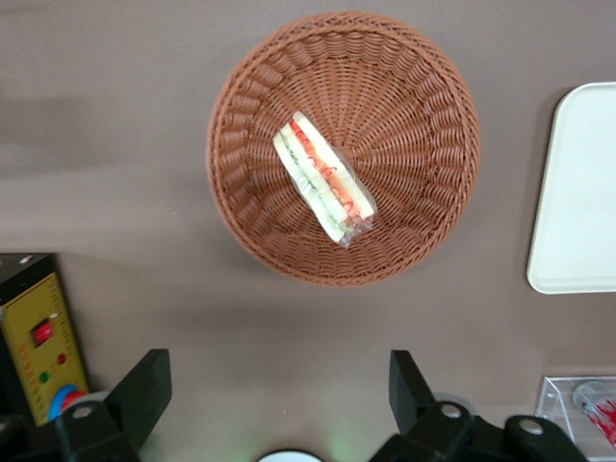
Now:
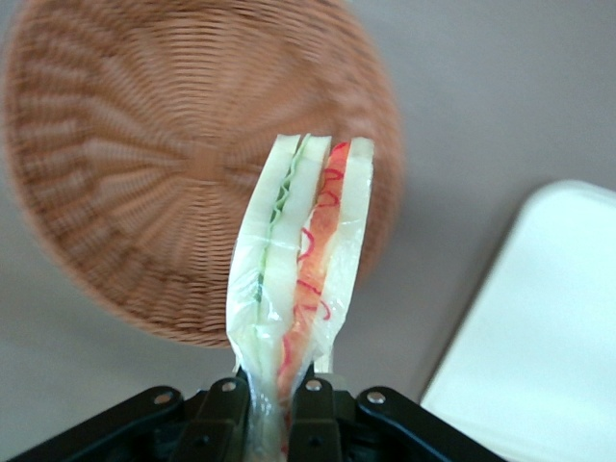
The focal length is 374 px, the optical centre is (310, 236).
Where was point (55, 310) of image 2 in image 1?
[248, 308]
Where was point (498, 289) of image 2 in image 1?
[554, 174]
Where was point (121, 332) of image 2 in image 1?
[299, 306]
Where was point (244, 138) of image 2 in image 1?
[359, 135]
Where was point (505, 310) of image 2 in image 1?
[564, 186]
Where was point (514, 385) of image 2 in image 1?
[588, 237]
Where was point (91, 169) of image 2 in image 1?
[260, 194]
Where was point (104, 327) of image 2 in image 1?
[286, 307]
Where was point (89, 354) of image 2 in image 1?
[279, 332]
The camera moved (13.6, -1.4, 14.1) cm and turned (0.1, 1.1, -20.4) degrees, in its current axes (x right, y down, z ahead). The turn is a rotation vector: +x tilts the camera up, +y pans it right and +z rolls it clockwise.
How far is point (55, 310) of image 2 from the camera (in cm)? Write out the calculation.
In image 1: (248, 308)
Lens distortion: small
Corrected for the turn = (248, 308) rotated by (-0.1, -1.1, 20.4) degrees = (219, 281)
Parallax in x = 219 − 55 = 164 px
Pixels from centre = 219 − 310 = -91 px
Depth = (focal length × move right − pixels from centre × move ahead) ÷ parallax = (374 × 13.6 − (-91) × 14.1) ÷ 164 = (5086.4 − (-1283.1)) ÷ 164 = 6369.5 ÷ 164 = 38.8 cm
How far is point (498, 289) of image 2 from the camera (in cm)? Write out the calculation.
In image 1: (554, 174)
Lens distortion: small
Corrected for the turn = (554, 174) rotated by (-0.1, -1.1, 20.4) degrees = (550, 262)
Parallax in x = 550 − 498 = 52 px
Pixels from centre = 550 − 310 = 240 px
Depth = (focal length × move right − pixels from centre × move ahead) ÷ parallax = (374 × 13.6 − 240 × 14.1) ÷ 52 = (5086.4 − 3384) ÷ 52 = 1702.4 ÷ 52 = 32.7 cm
